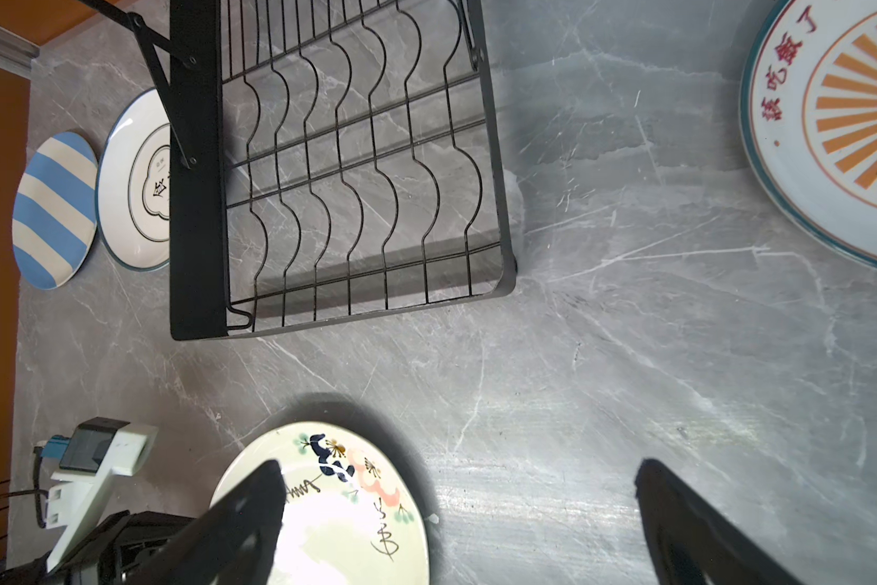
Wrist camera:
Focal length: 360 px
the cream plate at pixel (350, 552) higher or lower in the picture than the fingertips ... lower
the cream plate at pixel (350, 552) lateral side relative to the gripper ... left
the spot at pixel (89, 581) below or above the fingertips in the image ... below
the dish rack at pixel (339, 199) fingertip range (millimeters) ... 296
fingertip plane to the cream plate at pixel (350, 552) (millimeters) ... 115
